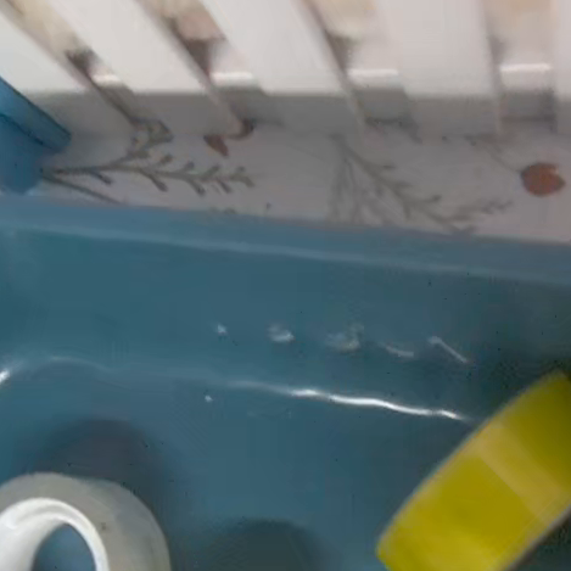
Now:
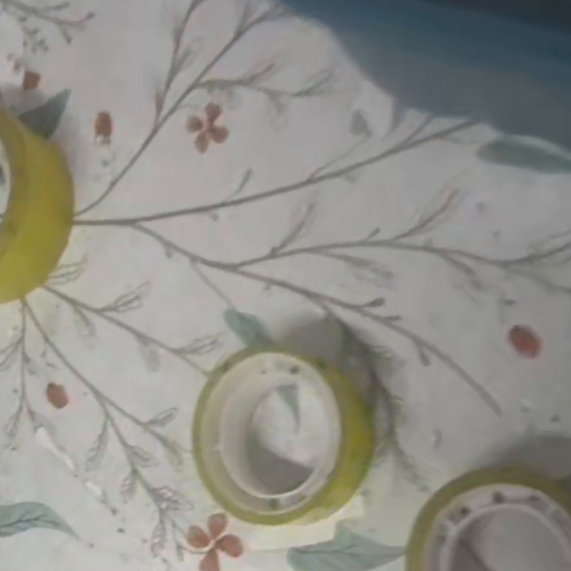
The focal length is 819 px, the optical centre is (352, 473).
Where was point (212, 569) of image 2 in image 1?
out of view
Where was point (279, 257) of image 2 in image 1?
out of view
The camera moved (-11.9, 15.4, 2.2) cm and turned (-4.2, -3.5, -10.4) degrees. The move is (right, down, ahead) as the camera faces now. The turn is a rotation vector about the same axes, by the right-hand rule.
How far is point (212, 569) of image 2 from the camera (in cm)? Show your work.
Same point in image 1: out of view, so can't triangulate
Depth by eye ≈ 21.3 cm
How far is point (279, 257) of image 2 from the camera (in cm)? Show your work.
Same point in image 1: out of view, so can't triangulate
Depth by eye ≈ 21.3 cm
